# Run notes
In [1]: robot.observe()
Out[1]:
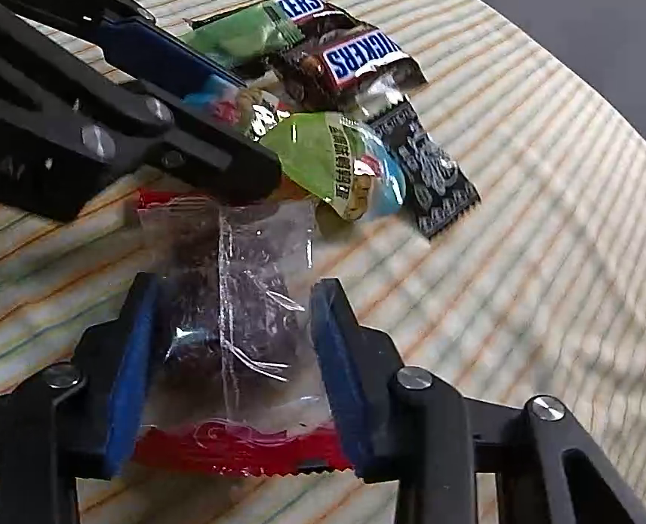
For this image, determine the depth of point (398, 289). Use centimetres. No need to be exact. Around 15 cm.
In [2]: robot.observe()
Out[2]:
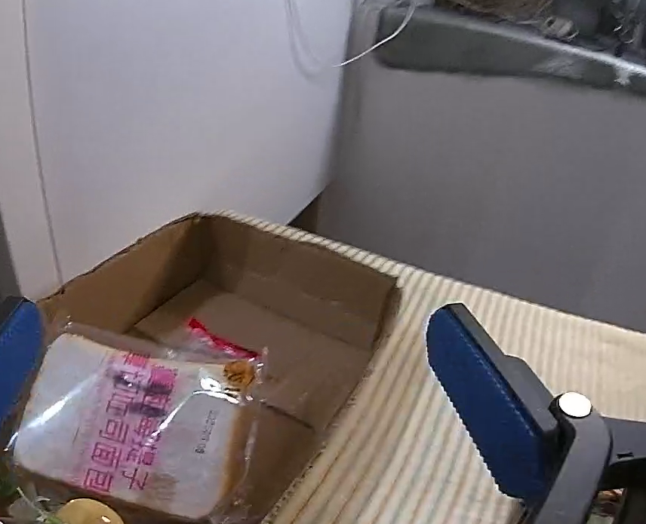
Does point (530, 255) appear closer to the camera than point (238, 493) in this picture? No.
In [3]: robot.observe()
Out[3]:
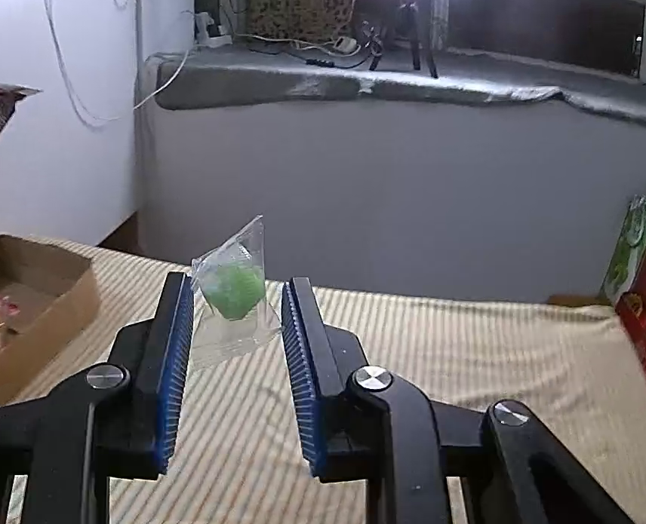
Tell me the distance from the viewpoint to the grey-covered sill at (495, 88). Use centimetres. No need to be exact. That's 80 cm.
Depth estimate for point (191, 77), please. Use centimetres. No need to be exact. Roughly 83 cm from the viewpoint.
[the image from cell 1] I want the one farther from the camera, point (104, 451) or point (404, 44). I'd go with point (404, 44).
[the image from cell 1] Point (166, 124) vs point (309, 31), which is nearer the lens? Point (166, 124) is closest.
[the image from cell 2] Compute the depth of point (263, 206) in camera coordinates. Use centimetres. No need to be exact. Around 60 cm.
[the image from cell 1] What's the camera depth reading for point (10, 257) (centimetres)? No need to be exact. 11 cm, roughly.
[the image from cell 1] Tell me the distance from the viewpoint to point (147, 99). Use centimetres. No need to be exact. I'd say 9 cm.
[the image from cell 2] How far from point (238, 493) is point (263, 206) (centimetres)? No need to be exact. Around 46 cm.
